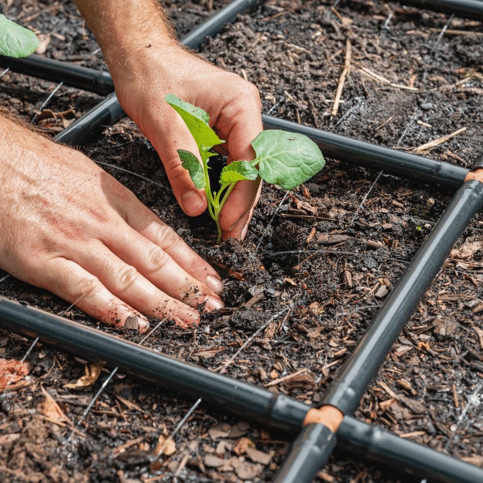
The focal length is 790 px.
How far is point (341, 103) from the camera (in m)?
0.687
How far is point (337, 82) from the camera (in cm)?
71.0
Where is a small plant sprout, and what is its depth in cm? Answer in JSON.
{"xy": [267, 164], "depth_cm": 50.1}
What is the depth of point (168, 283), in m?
0.529
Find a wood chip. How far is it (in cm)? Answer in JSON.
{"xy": [286, 378], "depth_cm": 46.2}
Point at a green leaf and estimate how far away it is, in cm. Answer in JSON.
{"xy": [286, 158], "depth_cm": 49.9}
